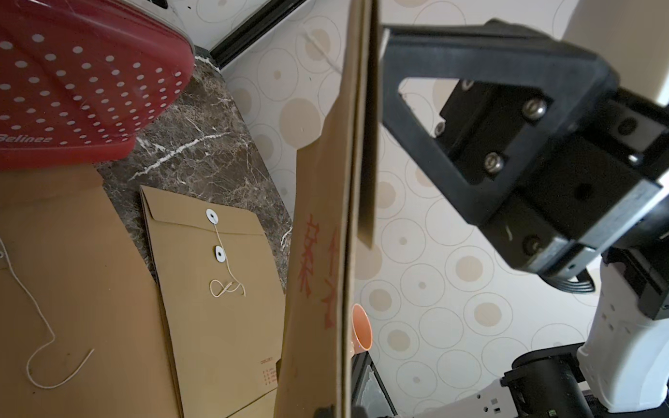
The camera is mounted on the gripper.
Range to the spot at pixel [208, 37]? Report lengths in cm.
It's about 73.2 cm away.

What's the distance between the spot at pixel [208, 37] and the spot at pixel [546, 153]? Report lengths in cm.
My estimate is 77.1 cm.

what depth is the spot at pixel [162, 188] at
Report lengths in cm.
It's about 46.7 cm away.

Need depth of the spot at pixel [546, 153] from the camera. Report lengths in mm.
Close to 124 mm.

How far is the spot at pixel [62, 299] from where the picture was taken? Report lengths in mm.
About 302 mm.

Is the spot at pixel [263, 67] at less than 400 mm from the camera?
nope

